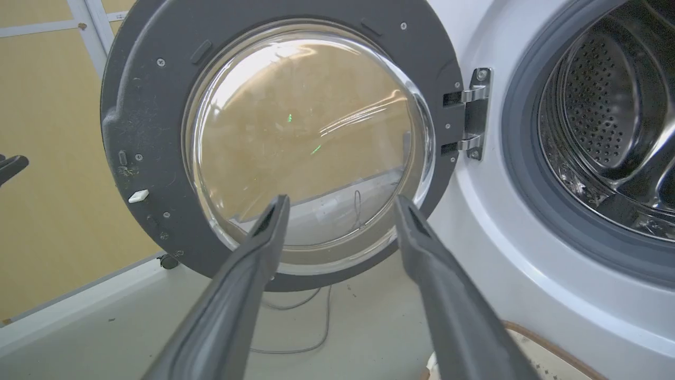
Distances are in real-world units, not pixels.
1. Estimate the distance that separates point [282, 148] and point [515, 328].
Close to 464 mm.
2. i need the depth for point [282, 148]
Point [282, 148] sits about 309 mm away.
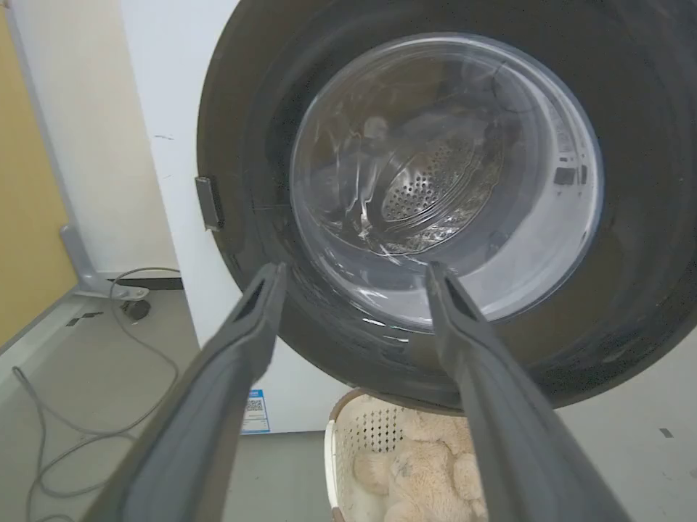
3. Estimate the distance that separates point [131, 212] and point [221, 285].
Close to 713 mm.
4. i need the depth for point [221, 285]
Point [221, 285] sits about 487 mm away.
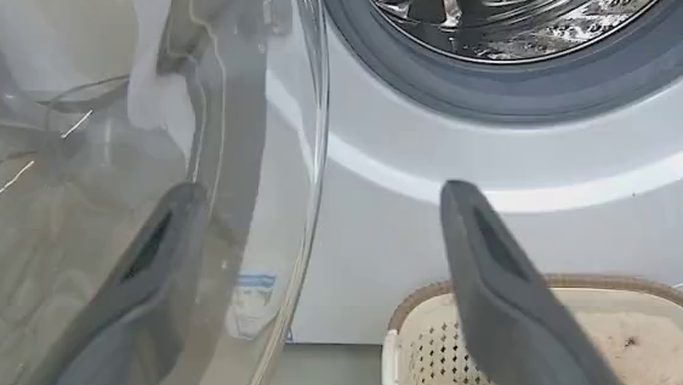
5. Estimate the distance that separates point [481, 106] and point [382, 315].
Close to 265 mm.
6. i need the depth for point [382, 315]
Point [382, 315] sits about 645 mm away.
